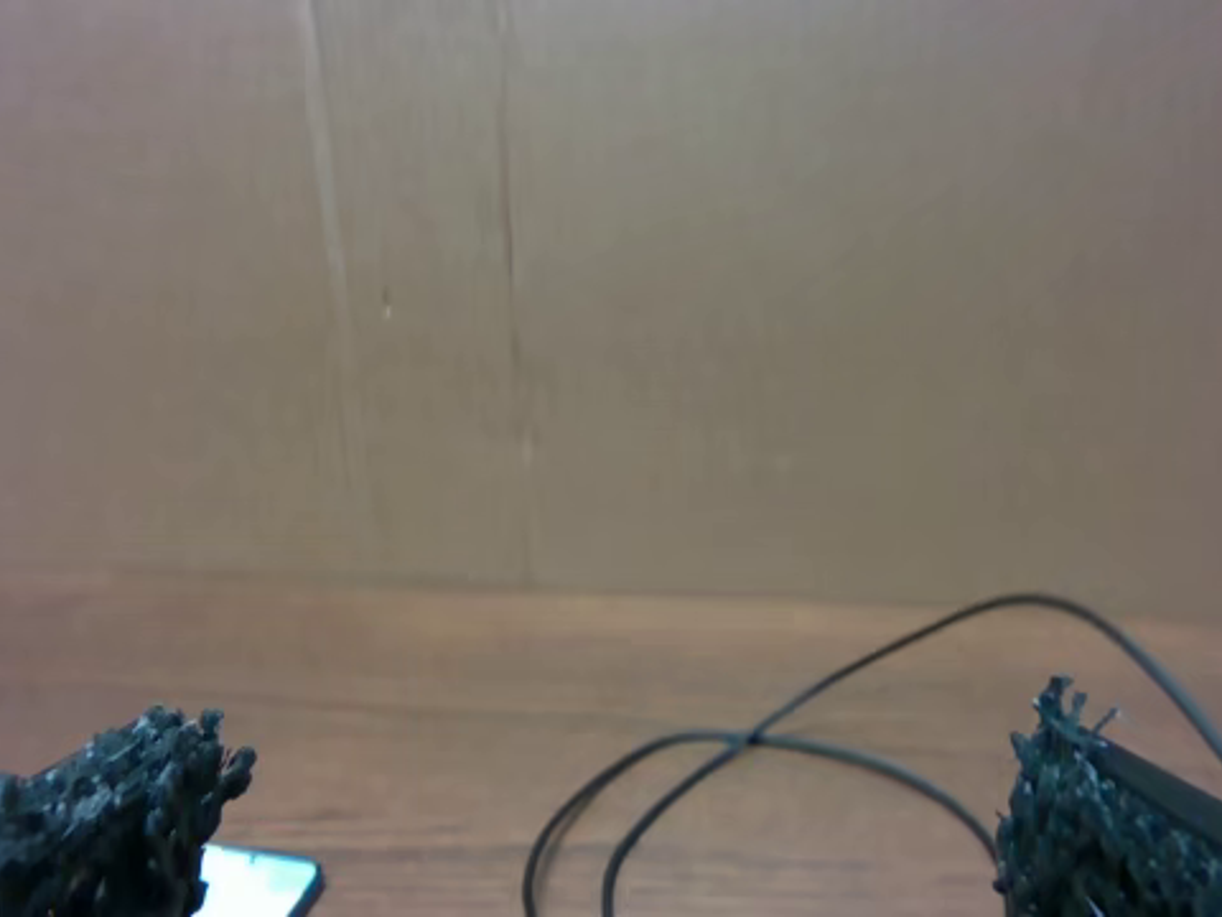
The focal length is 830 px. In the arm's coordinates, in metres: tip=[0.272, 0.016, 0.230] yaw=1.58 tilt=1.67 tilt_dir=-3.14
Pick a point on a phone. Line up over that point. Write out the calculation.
Phone: pixel (243, 877)
Going straight down, the gripper lands: below the image
Offset right in the image ~ -0.190 m
Offset up in the image ~ 0.223 m
Image right, in the arm's axes = (cos(yaw), sin(yaw)) = (cos(1.58), sin(1.58)) = (-0.009, 1.000)
Image up, in the arm's axes = (-sin(yaw), cos(yaw)) = (-1.000, -0.009)
Move = offset right * image right + offset up * image up = -0.190 * (-0.009, 1.000) + 0.223 * (-1.000, -0.009) = (-0.221, -0.192) m
Goal = tip + move = (0.272, 0.016) + (-0.221, -0.192) = (0.051, -0.176) m
Length of the move = sqrt((-0.221)**2 + (-0.192)**2) = 0.293 m
Lined up before moving (within 0.02 m)? 0.293 >= 0.02, so no
